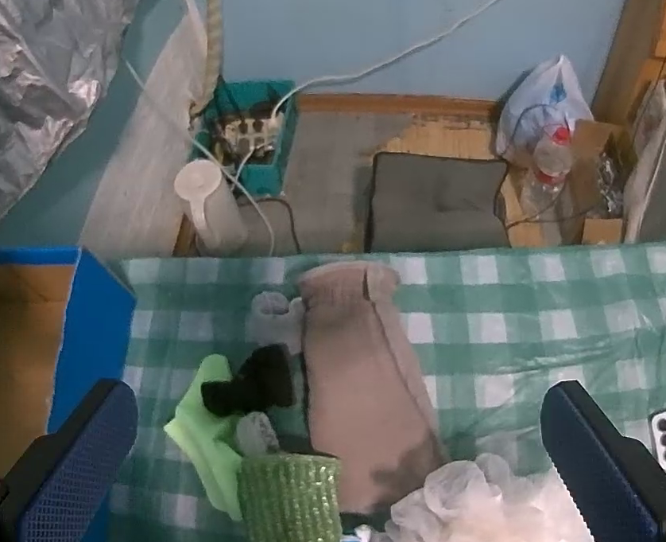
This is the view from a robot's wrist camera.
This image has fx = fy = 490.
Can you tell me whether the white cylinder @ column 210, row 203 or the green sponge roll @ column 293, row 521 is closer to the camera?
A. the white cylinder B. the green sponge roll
B.
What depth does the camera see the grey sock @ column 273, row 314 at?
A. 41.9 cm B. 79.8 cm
A.
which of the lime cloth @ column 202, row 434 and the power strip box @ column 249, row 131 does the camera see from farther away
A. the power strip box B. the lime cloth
A.
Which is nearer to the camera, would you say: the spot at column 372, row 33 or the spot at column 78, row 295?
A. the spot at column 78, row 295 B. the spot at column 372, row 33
A.
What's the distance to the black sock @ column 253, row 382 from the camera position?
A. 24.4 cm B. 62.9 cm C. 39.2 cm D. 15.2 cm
C.
